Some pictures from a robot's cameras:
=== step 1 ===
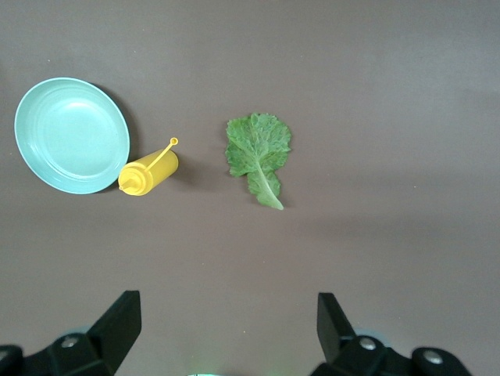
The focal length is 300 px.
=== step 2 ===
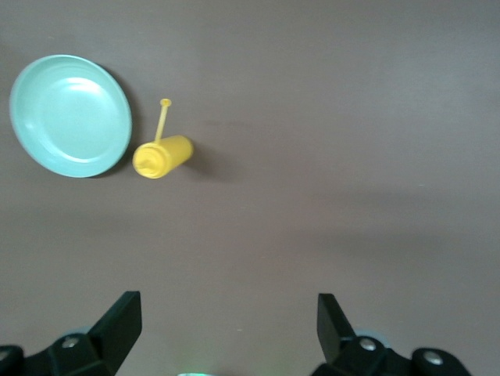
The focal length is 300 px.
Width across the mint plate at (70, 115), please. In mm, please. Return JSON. {"estimate_mm": 205}
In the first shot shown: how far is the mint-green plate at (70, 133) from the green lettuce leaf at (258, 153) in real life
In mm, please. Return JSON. {"estimate_mm": 335}
